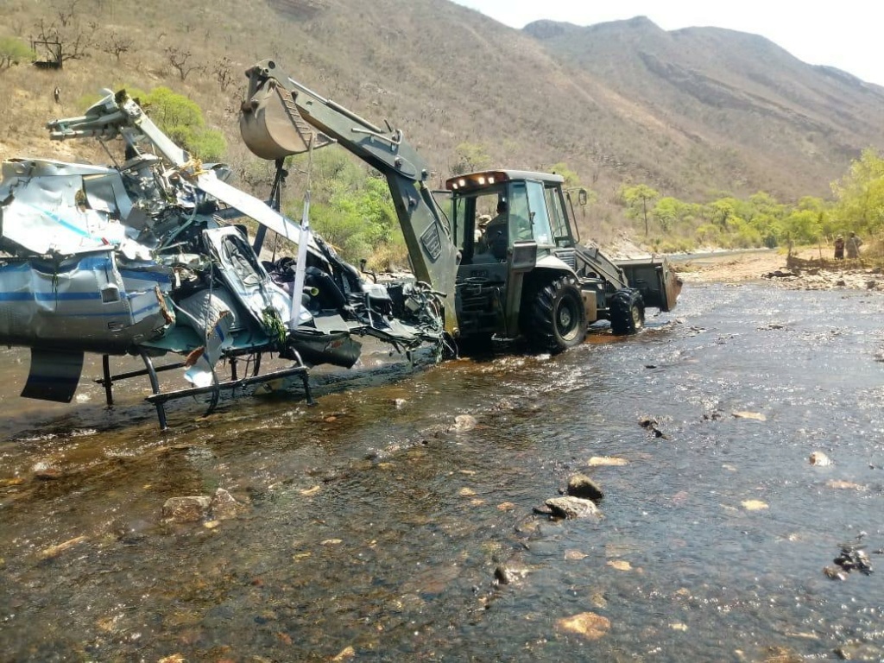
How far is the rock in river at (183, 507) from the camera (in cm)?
414.1
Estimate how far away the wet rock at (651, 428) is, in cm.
585.2
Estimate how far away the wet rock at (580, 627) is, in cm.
283.4
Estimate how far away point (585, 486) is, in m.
4.21
